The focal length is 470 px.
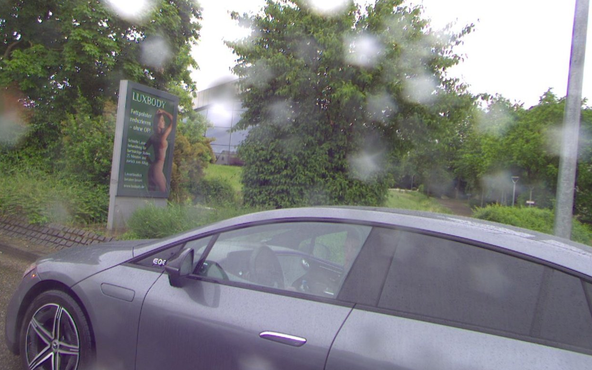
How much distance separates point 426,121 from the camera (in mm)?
7190

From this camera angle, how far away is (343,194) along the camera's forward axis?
24.3ft

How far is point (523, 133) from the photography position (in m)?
41.8

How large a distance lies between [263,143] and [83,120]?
15.3 ft

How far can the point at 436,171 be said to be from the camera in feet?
261

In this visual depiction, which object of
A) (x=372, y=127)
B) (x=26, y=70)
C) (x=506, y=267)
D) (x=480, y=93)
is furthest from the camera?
(x=26, y=70)

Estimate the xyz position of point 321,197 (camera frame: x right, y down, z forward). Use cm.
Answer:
(37, 18, 729)

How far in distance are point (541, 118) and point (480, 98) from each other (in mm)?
38382

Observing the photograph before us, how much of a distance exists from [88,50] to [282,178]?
5.14m

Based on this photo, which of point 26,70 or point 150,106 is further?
point 26,70

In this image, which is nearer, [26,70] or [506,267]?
[506,267]

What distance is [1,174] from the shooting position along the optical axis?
8.54 metres

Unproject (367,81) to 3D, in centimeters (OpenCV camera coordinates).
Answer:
(95, -136, 660)

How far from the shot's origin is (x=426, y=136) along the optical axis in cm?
755

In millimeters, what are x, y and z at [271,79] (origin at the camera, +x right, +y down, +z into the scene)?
(-403, -1639, 7637)

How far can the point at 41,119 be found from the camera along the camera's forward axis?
10349 mm

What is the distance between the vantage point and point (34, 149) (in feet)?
33.3

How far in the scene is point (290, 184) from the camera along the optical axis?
7.43m

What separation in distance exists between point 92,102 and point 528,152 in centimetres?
3614

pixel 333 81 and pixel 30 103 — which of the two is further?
pixel 30 103

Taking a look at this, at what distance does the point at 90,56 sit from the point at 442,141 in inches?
278

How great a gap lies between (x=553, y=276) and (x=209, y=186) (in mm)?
23229

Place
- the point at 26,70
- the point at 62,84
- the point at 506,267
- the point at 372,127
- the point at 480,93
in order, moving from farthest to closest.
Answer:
1. the point at 62,84
2. the point at 26,70
3. the point at 372,127
4. the point at 480,93
5. the point at 506,267
